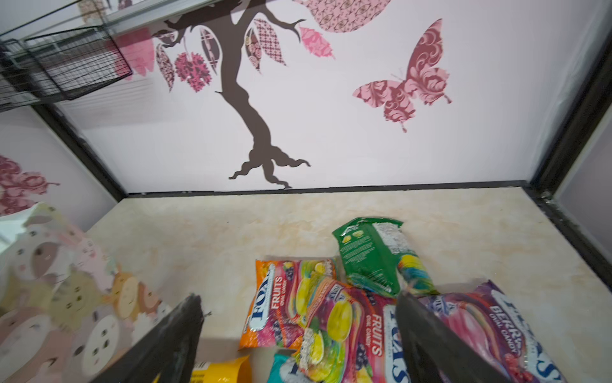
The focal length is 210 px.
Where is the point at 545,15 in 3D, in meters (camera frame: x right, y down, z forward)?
(0.389, -0.245, 0.335)

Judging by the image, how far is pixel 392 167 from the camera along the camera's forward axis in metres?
0.522

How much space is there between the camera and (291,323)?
0.315m

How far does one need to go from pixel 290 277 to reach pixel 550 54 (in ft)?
1.825

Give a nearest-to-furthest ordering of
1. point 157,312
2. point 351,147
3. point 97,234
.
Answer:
1. point 157,312
2. point 351,147
3. point 97,234

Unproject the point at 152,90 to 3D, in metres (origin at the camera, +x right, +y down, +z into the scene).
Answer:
(-0.364, -0.218, 0.536)

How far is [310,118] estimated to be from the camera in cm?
50.3

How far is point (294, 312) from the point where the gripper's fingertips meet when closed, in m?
0.262

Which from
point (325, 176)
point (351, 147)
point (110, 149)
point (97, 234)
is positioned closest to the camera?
point (351, 147)

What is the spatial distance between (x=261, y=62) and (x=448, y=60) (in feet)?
1.180

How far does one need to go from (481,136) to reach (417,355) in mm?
518

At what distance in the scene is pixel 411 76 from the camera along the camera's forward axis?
41.6 centimetres

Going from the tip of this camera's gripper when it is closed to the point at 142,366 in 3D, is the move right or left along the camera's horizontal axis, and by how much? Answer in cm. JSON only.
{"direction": "left", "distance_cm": 4.7}

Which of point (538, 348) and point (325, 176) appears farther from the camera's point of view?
point (325, 176)

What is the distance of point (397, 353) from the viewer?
0.260 m

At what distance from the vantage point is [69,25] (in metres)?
0.468

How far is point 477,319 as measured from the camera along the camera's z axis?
0.832 ft

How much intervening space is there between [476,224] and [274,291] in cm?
38.3

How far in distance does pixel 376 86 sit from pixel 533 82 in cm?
26.9

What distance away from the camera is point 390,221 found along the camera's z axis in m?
0.411

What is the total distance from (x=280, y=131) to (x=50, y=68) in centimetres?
58.5

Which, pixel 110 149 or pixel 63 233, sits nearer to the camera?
pixel 63 233

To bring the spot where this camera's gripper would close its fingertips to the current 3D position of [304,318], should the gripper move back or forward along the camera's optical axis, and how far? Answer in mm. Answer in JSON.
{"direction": "forward", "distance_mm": 223}

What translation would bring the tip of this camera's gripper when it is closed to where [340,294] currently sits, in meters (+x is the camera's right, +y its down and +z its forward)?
(0.061, 0.100, 0.220)

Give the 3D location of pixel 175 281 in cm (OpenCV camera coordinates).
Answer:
(-25.5, 18.7, 44.4)

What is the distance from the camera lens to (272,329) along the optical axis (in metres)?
0.315

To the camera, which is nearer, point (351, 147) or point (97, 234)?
point (351, 147)
